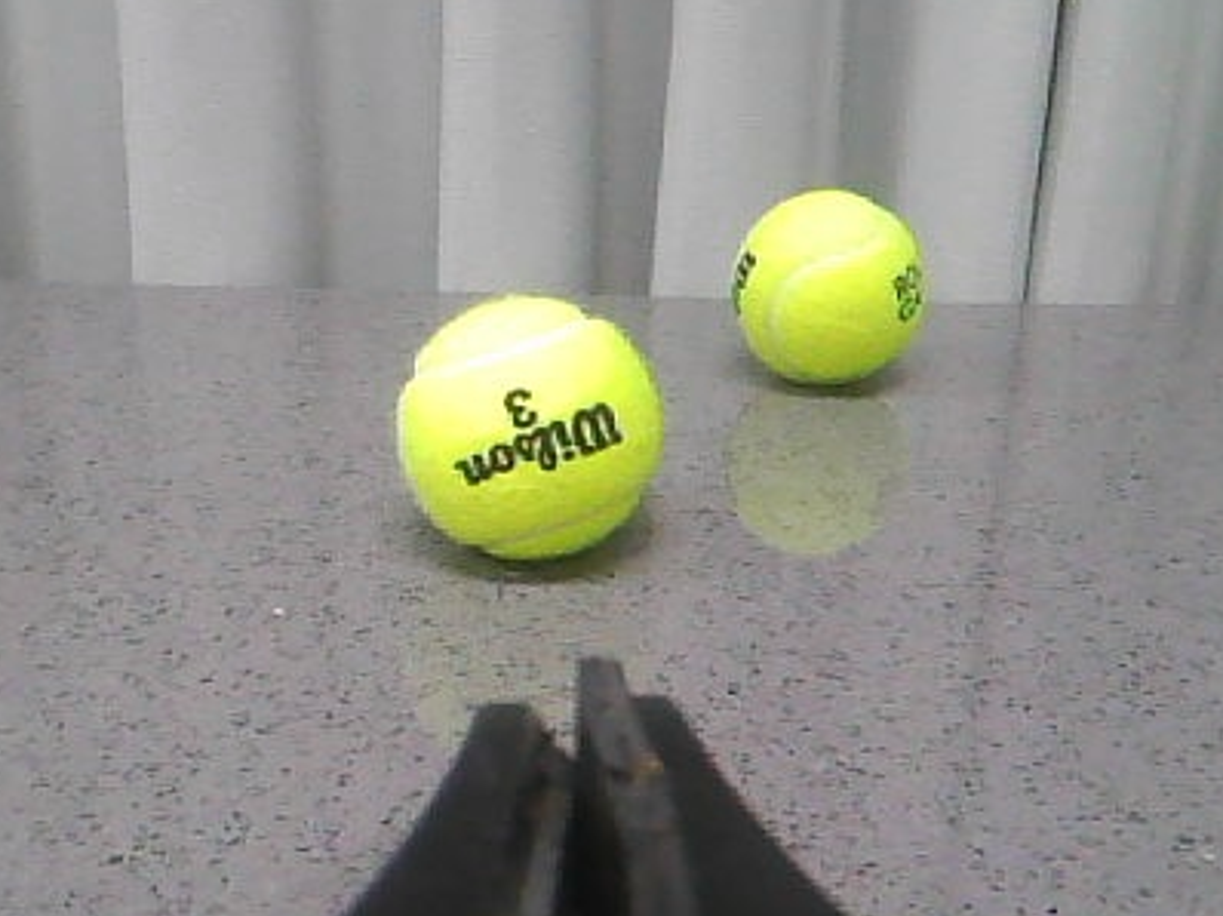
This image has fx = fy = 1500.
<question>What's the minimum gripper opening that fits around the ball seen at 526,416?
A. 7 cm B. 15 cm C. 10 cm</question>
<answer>A</answer>
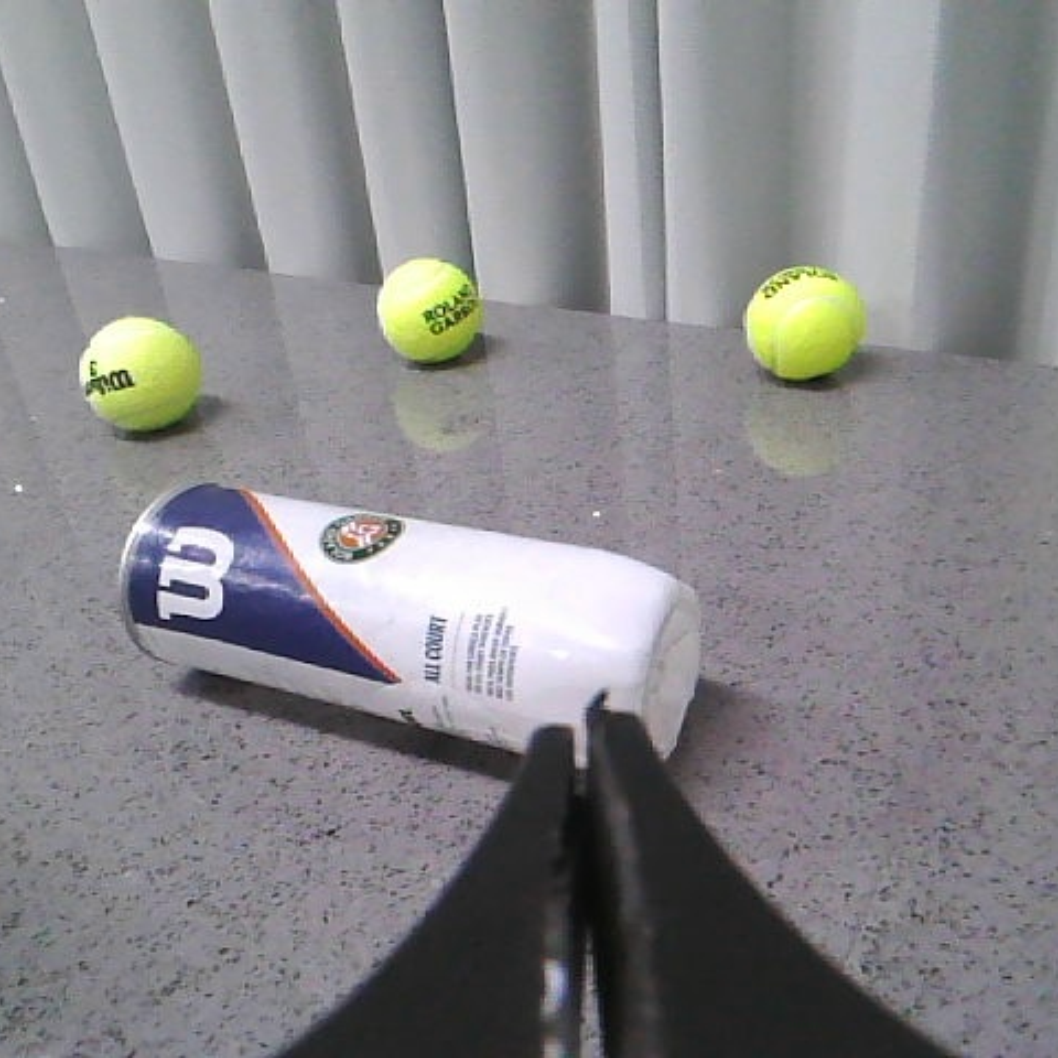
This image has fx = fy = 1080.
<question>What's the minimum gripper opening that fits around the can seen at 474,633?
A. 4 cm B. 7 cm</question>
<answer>B</answer>
